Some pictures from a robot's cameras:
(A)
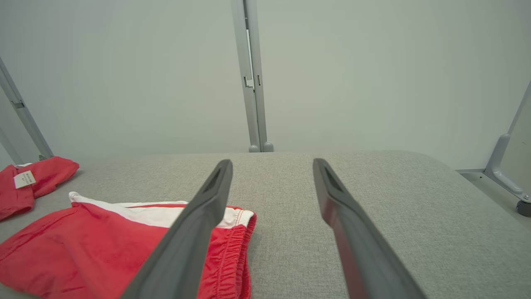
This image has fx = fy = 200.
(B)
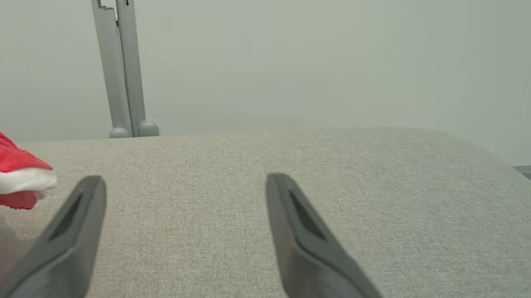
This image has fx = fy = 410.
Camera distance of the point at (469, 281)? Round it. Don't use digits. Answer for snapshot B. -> Twenty-eight centimetres
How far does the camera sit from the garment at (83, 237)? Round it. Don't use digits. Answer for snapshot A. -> Twenty-three centimetres
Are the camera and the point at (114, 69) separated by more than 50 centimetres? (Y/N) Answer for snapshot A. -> Y
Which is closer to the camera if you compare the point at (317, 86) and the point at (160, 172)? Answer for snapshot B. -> The point at (160, 172)
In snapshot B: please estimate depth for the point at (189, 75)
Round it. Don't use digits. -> Seventy-four centimetres
